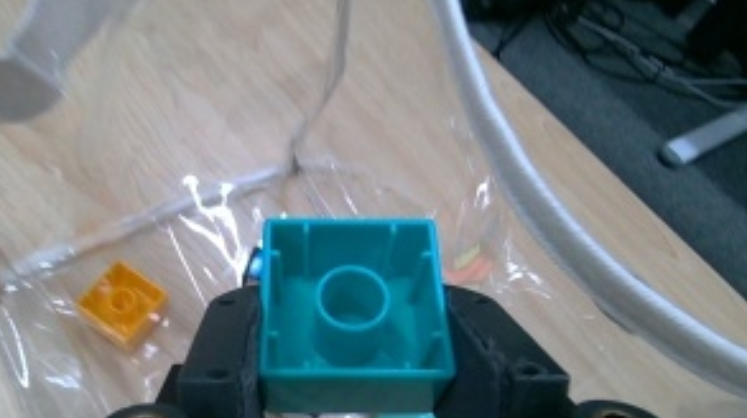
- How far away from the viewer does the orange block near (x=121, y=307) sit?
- 273 mm
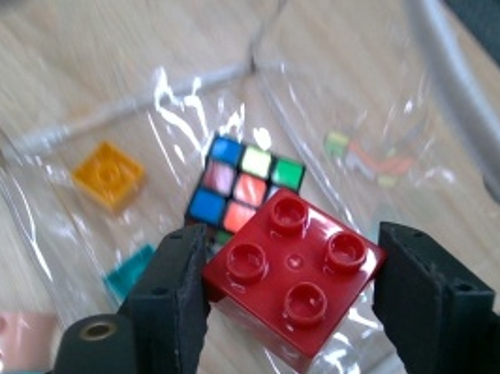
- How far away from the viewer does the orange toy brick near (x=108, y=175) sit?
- 247 mm
